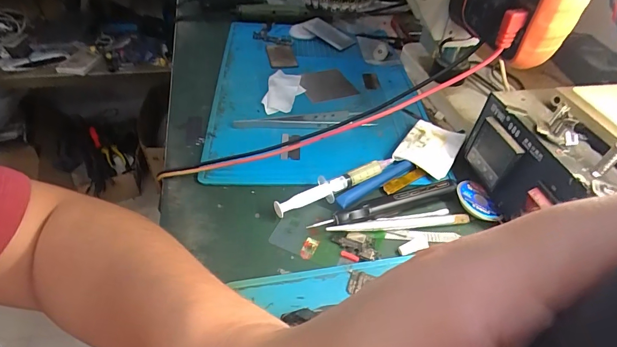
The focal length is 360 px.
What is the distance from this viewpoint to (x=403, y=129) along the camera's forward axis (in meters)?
0.395

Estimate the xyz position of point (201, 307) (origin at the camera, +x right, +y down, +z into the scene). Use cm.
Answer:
(-4.2, 5.3, 14.2)

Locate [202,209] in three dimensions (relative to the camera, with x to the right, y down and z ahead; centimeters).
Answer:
(-9.1, 3.1, 31.3)

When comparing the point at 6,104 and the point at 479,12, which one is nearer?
the point at 479,12

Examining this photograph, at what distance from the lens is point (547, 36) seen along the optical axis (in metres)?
0.227

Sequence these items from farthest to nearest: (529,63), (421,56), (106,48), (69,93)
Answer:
(69,93)
(106,48)
(421,56)
(529,63)

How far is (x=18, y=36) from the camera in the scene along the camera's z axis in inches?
36.08

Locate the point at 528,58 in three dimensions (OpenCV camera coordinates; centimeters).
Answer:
(14.7, -7.7, 24.2)

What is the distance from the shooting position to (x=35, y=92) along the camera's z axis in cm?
120.2

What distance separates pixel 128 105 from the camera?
4.632ft

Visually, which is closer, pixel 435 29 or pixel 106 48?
pixel 435 29

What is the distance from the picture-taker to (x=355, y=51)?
0.513 meters

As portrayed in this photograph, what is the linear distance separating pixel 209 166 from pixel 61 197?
114mm

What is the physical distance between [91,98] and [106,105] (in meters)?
0.058

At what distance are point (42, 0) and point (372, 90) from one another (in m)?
1.068

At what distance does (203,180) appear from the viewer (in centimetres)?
33.4

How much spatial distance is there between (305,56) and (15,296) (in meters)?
0.409

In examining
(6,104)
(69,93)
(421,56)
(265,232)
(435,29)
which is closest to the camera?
(265,232)

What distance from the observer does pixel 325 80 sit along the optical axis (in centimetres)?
46.1

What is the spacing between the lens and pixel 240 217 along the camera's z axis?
312mm

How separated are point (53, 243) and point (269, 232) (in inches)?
5.78

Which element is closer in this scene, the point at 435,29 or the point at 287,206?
the point at 287,206

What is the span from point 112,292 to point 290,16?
452mm
